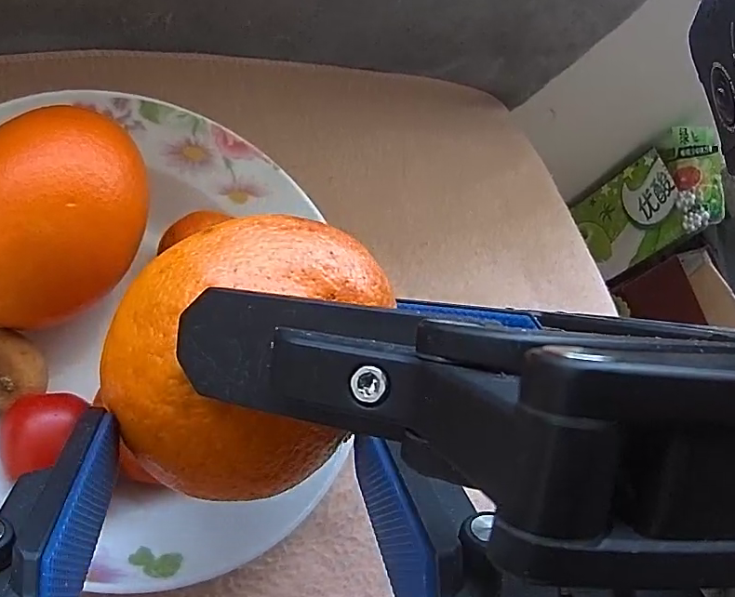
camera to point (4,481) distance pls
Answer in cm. Approximately 13.7 centimeters.
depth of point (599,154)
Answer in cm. It's 66.8 centimeters away.
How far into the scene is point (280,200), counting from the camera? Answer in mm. Roughly 224 millimeters from the viewpoint.
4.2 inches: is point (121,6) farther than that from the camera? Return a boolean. True
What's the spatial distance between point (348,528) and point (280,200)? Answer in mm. Approximately 133 millimeters.
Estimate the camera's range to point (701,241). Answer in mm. About 800 millimeters.
